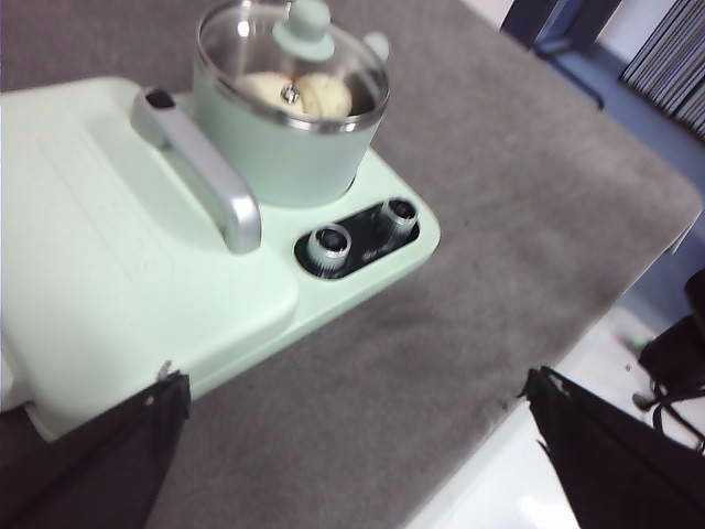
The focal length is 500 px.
The scene depth at the spot at pixel 616,160 is 800 mm.
The straight-line distance between the spot at pixel 52,78 and the spot at pixel 605,478 is 596 mm.
Out of the spot at pixel 606,257 and the spot at pixel 605,478, closest to the camera is the spot at pixel 605,478.
The camera sees the spot at pixel 345,270 at a depth of 398 mm.
